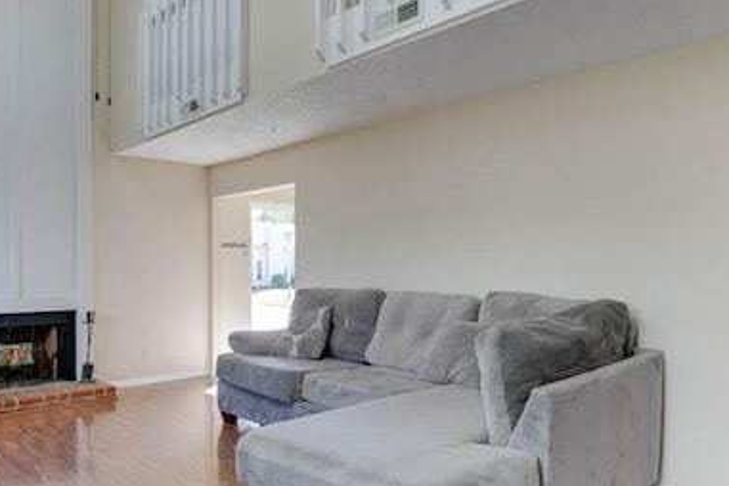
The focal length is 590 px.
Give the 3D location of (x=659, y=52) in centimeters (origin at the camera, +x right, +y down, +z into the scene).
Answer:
(154, -99, 323)

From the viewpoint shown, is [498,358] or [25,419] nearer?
[498,358]

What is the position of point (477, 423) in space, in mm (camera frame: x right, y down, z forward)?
(484, 785, 2501)

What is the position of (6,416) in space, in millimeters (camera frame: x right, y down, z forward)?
(-2934, 1423, 4594)

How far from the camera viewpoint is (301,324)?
4.61m

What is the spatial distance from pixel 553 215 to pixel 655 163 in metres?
0.63

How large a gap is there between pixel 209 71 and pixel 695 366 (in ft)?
12.0

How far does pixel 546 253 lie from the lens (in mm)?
3683

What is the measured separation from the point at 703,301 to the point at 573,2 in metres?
1.60

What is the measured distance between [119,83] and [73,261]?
1807 millimetres

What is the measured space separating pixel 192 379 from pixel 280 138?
284cm

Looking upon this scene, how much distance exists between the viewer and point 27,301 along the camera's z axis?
5285 millimetres

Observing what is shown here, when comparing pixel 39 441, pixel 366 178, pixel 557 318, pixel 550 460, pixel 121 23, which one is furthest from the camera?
pixel 121 23

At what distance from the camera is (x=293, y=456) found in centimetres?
212

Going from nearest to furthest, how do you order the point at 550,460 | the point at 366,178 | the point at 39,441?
the point at 550,460 < the point at 39,441 < the point at 366,178

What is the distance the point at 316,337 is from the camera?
440 cm

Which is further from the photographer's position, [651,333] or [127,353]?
[127,353]

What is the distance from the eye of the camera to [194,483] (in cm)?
318

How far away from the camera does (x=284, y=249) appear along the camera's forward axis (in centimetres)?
900

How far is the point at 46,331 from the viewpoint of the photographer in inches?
218

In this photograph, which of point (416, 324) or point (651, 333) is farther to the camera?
point (416, 324)

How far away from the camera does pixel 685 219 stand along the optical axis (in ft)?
10.2

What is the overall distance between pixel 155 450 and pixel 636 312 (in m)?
3.07
